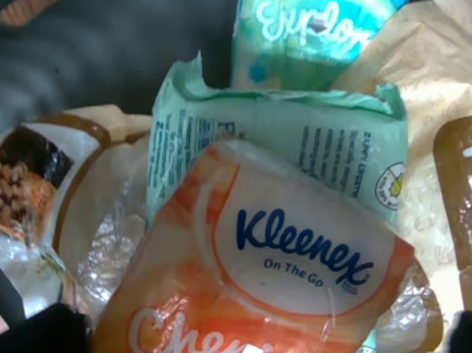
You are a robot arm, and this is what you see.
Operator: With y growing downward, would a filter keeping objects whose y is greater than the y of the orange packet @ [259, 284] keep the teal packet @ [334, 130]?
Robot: No
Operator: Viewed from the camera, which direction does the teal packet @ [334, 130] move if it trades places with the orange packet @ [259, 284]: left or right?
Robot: Left
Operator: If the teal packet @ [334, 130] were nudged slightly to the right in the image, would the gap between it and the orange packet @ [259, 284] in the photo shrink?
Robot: No
